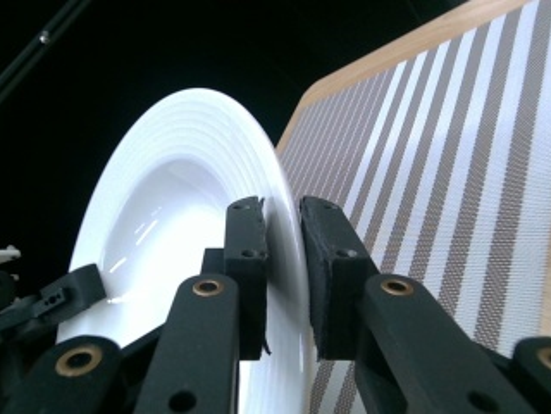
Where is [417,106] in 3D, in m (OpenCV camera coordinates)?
(0.122, -0.087, 0.330)

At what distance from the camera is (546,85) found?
24.6 centimetres

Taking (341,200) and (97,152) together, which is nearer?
(341,200)

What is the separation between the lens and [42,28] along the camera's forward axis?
2.892 ft

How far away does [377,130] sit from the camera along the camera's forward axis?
35.3cm

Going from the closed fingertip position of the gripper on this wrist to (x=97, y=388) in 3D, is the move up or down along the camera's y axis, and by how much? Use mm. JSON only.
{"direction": "down", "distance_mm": 17}

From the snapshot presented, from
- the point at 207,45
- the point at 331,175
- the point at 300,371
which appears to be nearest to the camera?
the point at 300,371

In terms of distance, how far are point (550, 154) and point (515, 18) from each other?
0.15 m

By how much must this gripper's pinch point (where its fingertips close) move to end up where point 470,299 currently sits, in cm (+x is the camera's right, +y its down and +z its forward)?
(10.1, 4.2, 9.0)

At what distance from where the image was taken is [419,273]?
23.4 centimetres

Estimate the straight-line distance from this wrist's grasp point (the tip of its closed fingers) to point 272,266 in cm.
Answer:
2.3

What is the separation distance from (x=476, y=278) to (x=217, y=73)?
115.2 centimetres

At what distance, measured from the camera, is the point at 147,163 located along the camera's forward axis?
7.67 inches

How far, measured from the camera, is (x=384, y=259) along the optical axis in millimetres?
261

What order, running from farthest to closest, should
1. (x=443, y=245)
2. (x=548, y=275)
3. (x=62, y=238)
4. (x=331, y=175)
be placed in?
(x=62, y=238) > (x=331, y=175) > (x=443, y=245) > (x=548, y=275)

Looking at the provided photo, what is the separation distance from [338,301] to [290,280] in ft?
0.05

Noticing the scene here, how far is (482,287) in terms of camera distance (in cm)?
20.3

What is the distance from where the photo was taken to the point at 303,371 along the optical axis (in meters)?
0.08

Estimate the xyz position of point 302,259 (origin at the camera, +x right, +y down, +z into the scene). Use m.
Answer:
(0.006, 0.012, 0.085)

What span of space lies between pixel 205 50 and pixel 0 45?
565 millimetres

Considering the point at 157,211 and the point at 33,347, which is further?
the point at 33,347

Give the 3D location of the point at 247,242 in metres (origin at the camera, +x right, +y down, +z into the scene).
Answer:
(-0.006, 0.007, 0.078)

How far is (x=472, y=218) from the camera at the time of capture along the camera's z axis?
0.754ft

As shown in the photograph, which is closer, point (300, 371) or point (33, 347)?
point (300, 371)

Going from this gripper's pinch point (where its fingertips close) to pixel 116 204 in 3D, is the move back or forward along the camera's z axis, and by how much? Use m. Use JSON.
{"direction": "forward", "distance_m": 0.104}

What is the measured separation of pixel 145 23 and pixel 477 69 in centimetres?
103.2

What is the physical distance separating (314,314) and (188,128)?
0.11 meters
